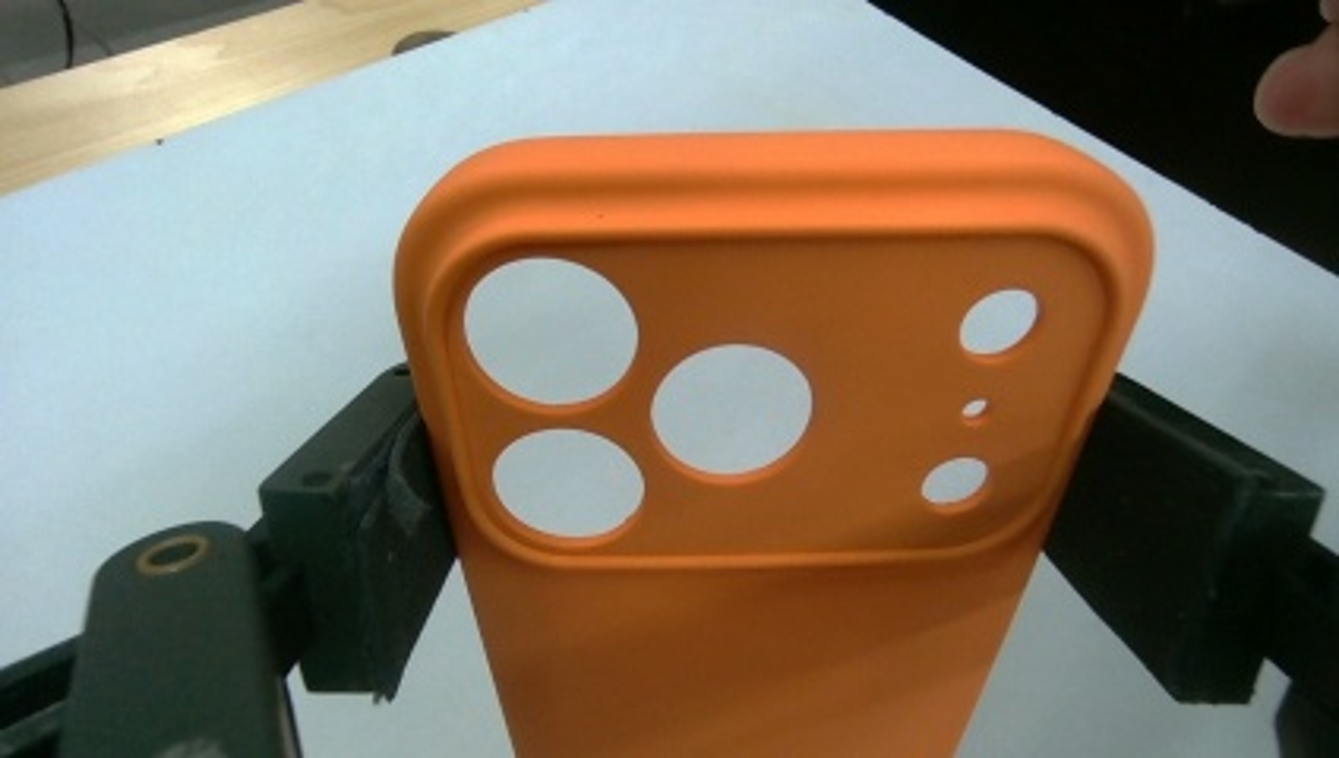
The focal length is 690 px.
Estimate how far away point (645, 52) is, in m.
0.38
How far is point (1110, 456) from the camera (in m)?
0.07
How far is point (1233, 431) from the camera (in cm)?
29.3
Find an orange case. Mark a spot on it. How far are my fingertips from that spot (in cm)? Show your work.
Where the fingertips would meet: pixel (727, 424), depth: about 11.4 cm
Orange case: pixel (775, 623), depth: about 9.0 cm
Ahead = object depth - fingertip depth = 9.0 - 11.4 = -2.4 cm
Right of the fingertips: about 0.4 cm
Down from the fingertips: about 2.5 cm
Straight-line distance = sqrt(ahead^2 + right^2 + down^2) = sqrt((-2.4)^2 + 0.4^2 + 2.5^2) = 3.5 cm
